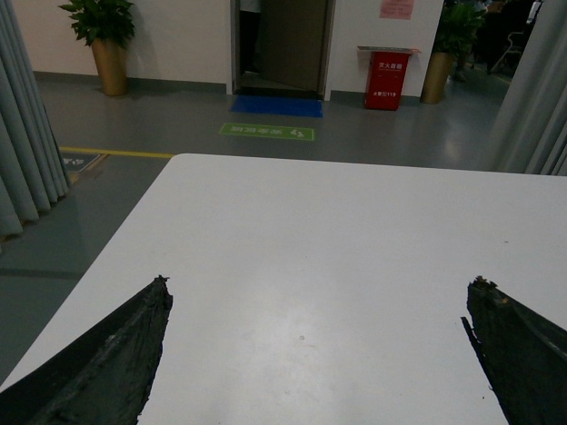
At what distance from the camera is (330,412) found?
0.28 metres

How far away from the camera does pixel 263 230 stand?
51.2cm

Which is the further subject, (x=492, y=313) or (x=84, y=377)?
(x=492, y=313)

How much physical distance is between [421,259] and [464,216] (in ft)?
0.52

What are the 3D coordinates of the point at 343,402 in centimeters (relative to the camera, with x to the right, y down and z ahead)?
(4.8, 15.3, 28.8)

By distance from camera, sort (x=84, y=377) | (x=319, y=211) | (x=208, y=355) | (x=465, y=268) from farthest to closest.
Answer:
(x=319, y=211), (x=465, y=268), (x=208, y=355), (x=84, y=377)

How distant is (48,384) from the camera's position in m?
0.06

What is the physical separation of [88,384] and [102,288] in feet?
1.22

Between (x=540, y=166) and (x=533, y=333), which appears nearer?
(x=533, y=333)

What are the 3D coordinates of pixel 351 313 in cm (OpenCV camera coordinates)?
(7.0, 10.6, 37.7)

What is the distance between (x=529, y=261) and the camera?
1.578 feet

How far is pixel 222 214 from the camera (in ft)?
1.78

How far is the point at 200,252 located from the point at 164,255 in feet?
0.14

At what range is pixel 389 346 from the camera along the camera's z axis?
0.34 metres

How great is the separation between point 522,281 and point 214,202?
1.425ft

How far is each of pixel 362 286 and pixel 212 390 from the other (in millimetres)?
204

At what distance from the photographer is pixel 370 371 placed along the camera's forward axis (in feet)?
1.03

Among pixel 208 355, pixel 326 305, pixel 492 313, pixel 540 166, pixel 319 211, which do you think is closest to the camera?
pixel 492 313

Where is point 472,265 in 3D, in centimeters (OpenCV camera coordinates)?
(24.4, 6.9, 46.6)

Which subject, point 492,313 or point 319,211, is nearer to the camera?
point 492,313

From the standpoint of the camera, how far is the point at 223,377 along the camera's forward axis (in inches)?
11.86

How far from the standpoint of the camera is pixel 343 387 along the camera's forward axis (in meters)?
0.30

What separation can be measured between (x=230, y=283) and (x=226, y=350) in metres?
0.10
